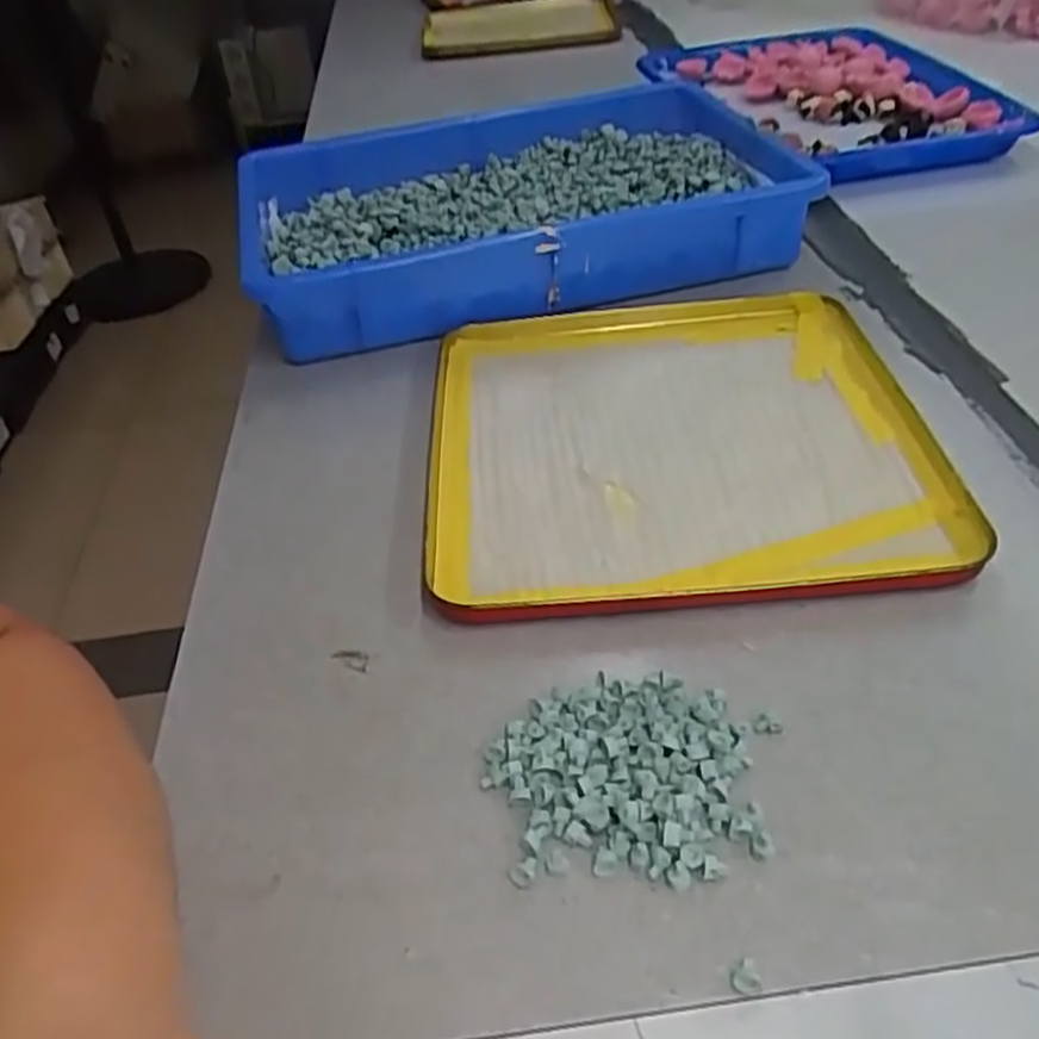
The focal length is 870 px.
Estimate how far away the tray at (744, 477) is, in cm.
44.4
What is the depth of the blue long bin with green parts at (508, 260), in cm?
62.8
